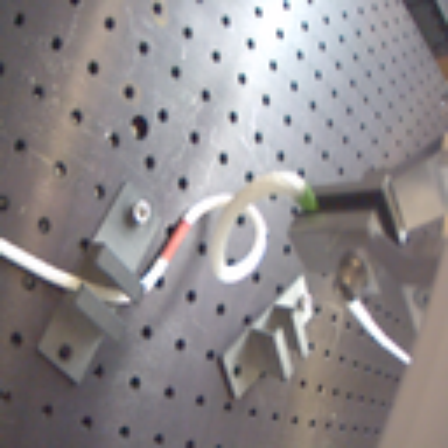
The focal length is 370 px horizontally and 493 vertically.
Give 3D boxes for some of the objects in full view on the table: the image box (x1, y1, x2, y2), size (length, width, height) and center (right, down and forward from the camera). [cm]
1. gray metal bracket: [80, 182, 158, 301]; [4.9, 3.0, 2.9]; [-5.3, 0.8, 19.6] cm
2. gray metal bracket: [220, 276, 312, 399]; [9.0, 3.2, 2.9]; [4.2, 6.3, 26.3] cm

